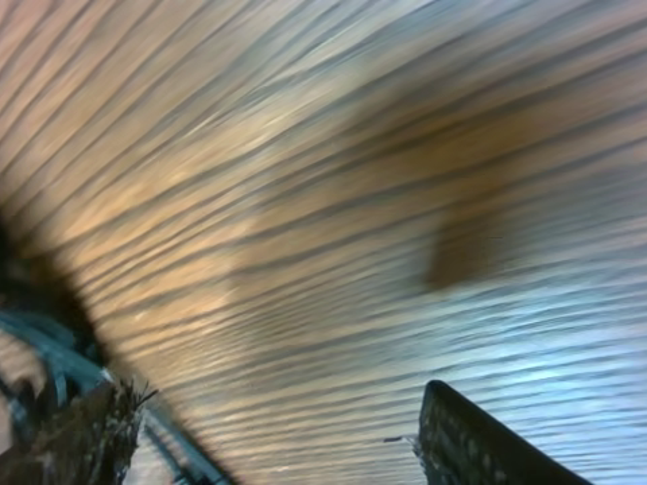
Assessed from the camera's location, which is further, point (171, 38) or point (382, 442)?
point (382, 442)

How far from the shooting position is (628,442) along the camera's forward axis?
0.120m

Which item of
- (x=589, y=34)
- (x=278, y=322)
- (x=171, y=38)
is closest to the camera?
(x=589, y=34)

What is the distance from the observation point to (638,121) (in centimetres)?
9.5

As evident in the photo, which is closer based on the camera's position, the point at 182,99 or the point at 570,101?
the point at 570,101

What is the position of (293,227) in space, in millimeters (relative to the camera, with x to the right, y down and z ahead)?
(-9, -4, 124)

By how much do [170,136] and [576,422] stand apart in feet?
0.449

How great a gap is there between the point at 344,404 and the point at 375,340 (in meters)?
0.028

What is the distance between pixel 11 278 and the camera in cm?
15.2

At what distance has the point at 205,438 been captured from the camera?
167 millimetres

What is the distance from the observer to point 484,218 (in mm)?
110

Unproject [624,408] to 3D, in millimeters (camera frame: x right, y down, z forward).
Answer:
(76, 42, 117)

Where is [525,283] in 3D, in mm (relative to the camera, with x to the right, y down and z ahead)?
(49, 10, 112)

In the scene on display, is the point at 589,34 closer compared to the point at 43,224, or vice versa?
the point at 589,34

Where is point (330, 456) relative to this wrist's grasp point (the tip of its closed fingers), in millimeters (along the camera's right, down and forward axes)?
(11, 39, 57)

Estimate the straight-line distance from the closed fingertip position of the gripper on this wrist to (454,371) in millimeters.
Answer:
55

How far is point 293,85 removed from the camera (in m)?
0.110

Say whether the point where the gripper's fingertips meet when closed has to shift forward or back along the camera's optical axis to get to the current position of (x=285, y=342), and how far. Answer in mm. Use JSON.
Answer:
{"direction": "forward", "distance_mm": 45}

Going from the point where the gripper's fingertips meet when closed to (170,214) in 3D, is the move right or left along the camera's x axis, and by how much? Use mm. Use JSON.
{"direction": "left", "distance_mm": 40}

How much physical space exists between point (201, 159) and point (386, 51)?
5.8cm

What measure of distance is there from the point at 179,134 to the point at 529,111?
0.294ft

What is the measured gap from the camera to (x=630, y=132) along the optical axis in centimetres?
9.6

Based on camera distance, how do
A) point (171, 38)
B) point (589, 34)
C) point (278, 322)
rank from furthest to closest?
point (278, 322)
point (171, 38)
point (589, 34)

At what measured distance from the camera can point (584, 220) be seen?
10.4 cm

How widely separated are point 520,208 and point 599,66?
0.106 ft

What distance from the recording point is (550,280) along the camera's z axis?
0.111m

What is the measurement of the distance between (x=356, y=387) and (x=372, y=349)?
16mm
